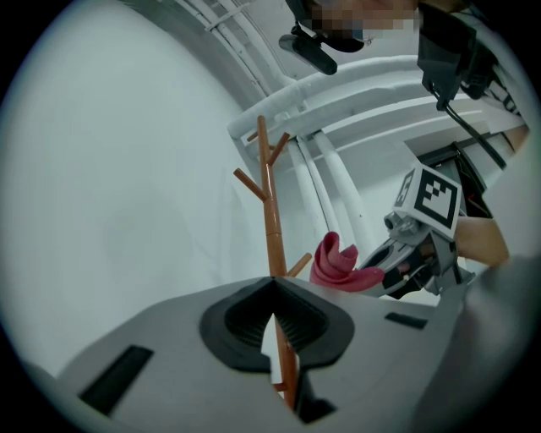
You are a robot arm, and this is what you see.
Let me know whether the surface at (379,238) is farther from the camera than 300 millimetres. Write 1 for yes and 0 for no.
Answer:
1
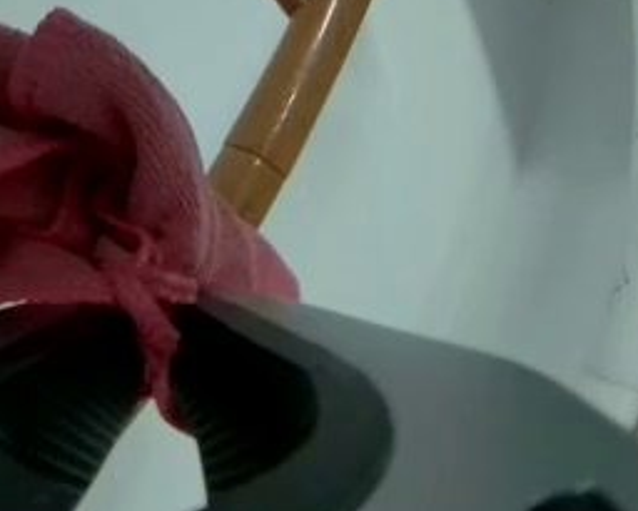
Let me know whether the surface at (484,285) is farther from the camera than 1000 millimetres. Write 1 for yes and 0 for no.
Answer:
0
